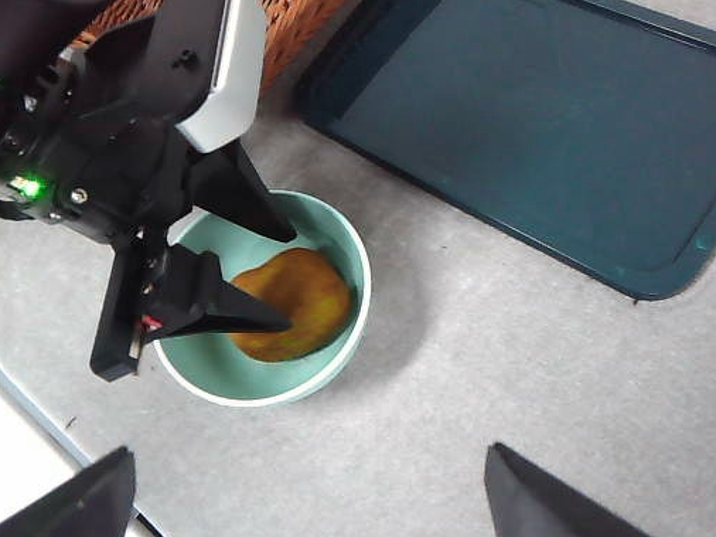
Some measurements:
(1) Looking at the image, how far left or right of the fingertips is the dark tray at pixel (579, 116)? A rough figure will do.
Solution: Best guess: 0.16 m right.
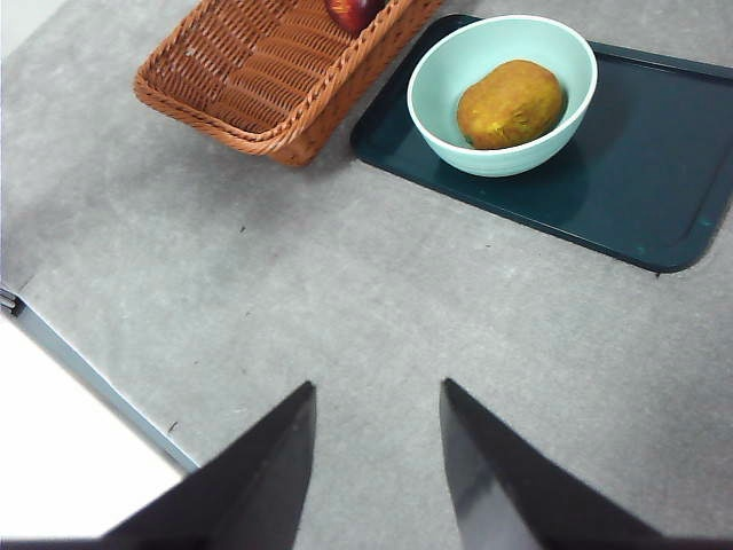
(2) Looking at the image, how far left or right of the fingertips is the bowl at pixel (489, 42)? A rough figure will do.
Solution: Best guess: 0.08 m right.
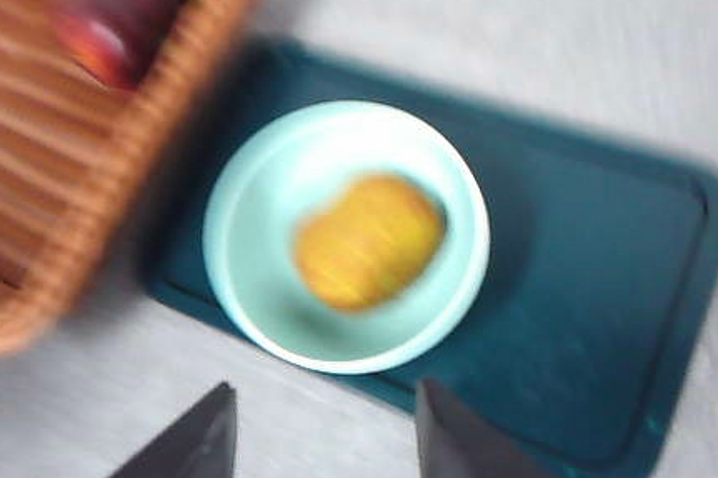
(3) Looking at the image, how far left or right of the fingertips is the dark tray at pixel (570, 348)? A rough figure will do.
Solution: Best guess: 0.11 m right.
